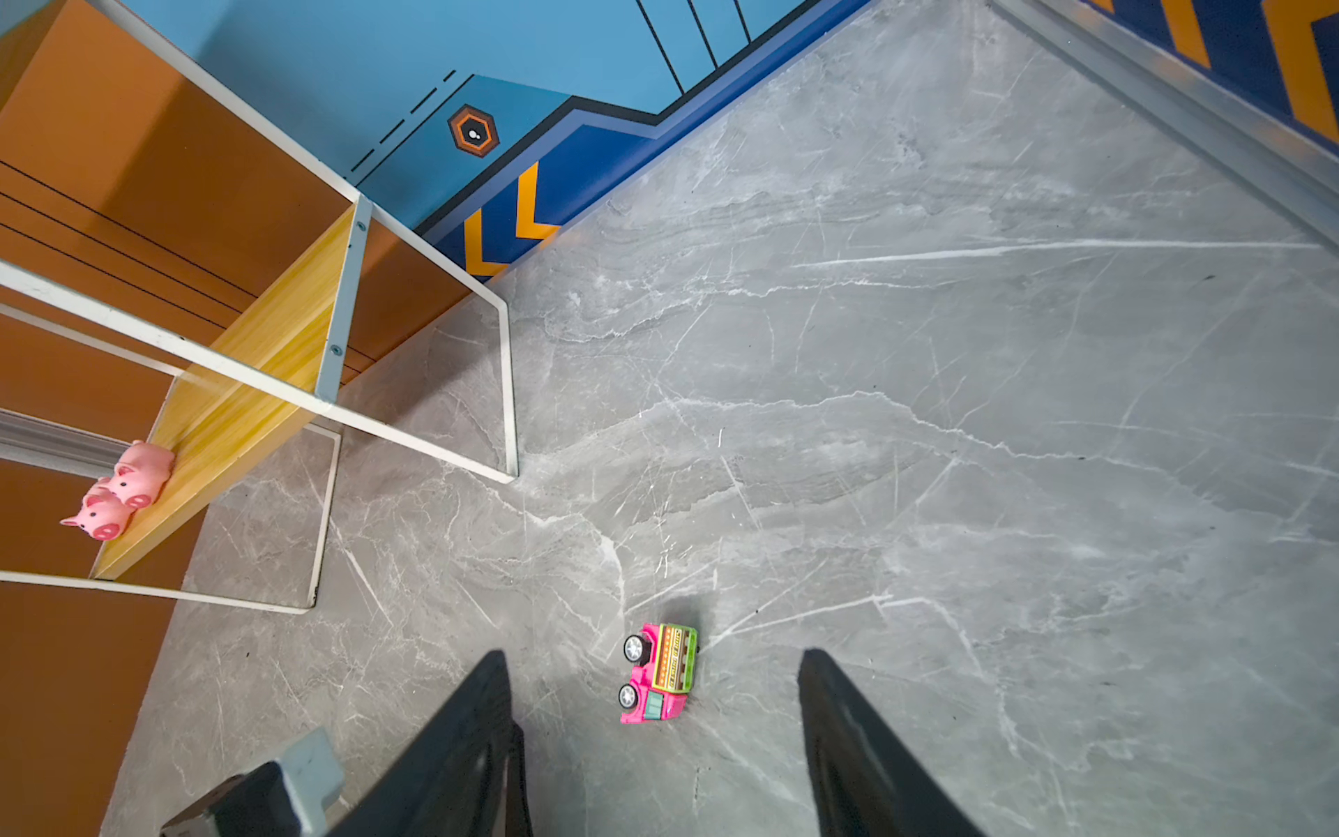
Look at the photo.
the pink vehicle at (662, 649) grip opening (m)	0.032
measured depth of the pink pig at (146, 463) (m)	0.350
